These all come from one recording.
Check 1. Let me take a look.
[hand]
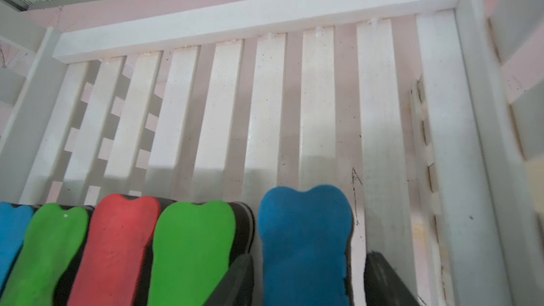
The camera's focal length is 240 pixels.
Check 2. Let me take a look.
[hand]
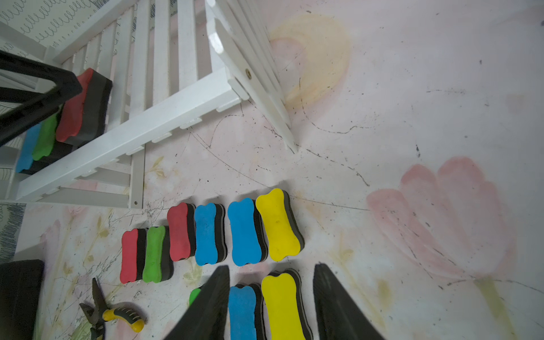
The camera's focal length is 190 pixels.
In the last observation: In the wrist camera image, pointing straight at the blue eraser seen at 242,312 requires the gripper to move down.
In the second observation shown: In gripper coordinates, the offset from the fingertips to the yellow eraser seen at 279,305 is 10 millimeters right, 118 millimeters down and 52 millimeters forward.
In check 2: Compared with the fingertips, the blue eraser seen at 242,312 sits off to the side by 30 millimeters left.
